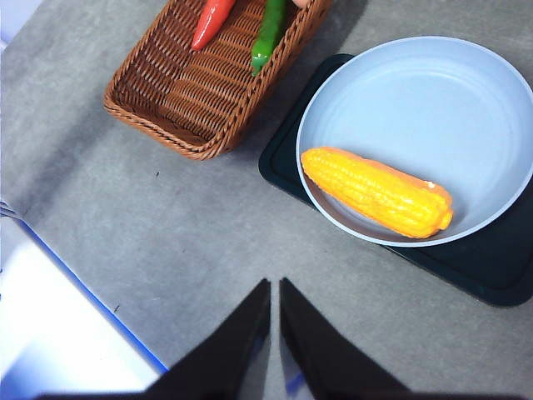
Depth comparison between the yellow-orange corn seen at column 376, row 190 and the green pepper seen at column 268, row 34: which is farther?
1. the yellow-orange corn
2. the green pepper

2

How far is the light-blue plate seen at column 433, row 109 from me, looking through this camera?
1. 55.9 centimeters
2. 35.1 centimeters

2

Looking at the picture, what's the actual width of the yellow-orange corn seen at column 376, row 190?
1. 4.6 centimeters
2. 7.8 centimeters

1

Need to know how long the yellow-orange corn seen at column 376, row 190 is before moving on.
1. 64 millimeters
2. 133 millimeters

2

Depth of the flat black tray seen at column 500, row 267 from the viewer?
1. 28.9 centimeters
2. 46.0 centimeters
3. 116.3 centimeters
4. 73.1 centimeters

1

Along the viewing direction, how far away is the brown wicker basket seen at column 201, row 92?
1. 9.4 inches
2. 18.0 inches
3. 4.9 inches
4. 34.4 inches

2

